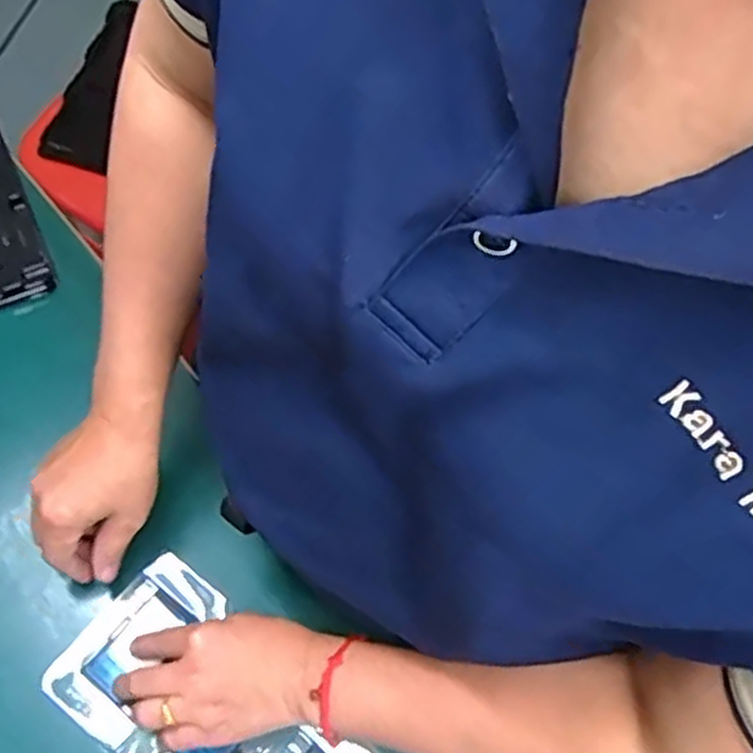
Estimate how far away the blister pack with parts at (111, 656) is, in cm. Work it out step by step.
Endpoints: (198, 575), (73, 721)
True size ≈ 13.4 cm
Size in the image = sqrt((198 - 73)^2 + (721 - 575)^2) = 192 px
Focal length ≈ 810 px
Depth = focal length * true size / size in the image = 810 * 13.4 / 192 = 56.5 cm
